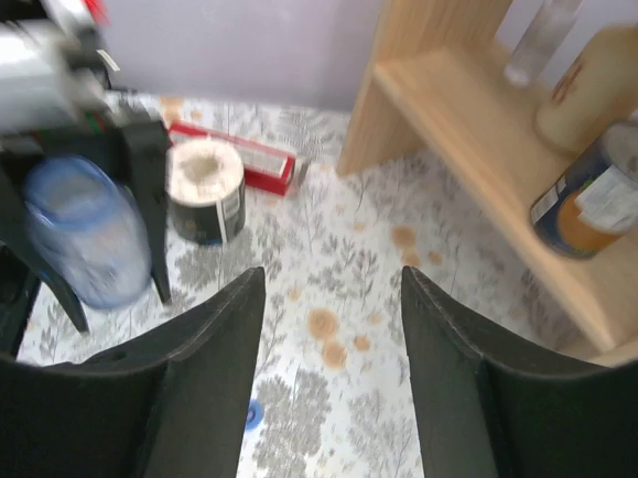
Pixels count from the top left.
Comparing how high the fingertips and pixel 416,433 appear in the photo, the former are higher.
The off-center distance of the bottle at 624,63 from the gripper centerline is 26 centimetres to the right.
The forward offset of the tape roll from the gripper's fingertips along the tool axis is 28 centimetres.
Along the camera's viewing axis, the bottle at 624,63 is 38 centimetres out.
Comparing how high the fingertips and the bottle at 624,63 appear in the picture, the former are lower.
